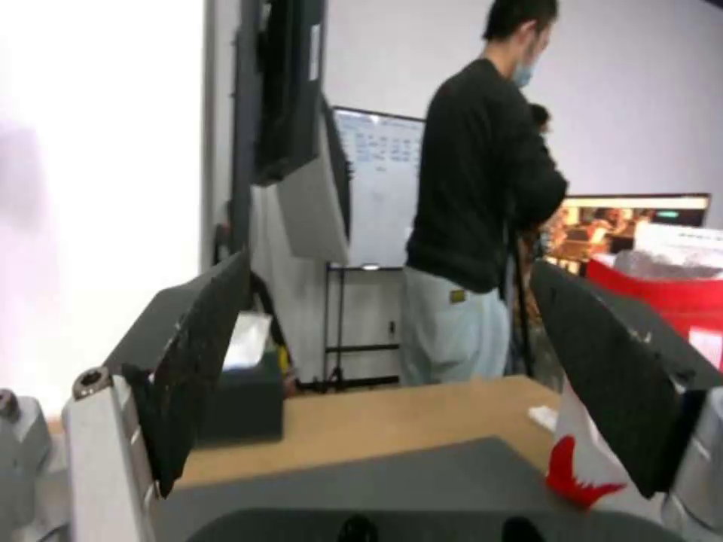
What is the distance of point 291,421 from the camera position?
711 mm

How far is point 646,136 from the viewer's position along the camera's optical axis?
361.1cm

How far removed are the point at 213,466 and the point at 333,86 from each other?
2.663 m

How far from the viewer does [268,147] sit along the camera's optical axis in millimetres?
864

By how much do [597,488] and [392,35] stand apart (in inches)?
119.01

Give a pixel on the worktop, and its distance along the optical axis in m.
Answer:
(392, 410), 0.785 m

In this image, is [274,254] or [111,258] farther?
[274,254]

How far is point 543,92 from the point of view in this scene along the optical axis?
10.833 feet

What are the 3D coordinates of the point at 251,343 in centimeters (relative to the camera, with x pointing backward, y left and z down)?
(-66.7, 20.1, 9.5)

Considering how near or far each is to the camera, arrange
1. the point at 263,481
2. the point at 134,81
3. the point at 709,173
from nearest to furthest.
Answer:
the point at 263,481, the point at 134,81, the point at 709,173

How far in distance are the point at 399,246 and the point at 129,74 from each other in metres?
2.488

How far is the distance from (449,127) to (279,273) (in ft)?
6.737

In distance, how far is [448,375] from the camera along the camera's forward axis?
4.090ft

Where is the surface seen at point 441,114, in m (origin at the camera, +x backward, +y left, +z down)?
(-1.244, -0.274, -0.408)

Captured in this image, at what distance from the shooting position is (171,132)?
69.1 cm

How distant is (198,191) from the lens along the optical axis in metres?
0.716

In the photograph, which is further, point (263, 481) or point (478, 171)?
point (478, 171)

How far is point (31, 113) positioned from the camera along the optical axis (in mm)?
614
